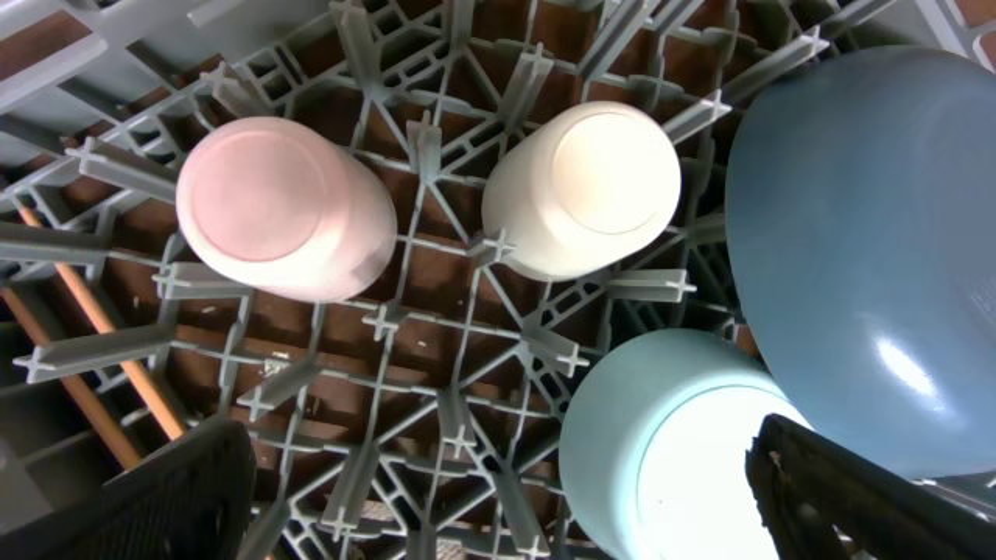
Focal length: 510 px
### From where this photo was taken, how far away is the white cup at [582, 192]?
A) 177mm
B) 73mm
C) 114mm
A

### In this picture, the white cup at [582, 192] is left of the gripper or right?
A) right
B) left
A

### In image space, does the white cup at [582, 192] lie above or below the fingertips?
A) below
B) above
B

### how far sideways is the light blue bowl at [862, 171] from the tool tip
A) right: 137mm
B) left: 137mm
A

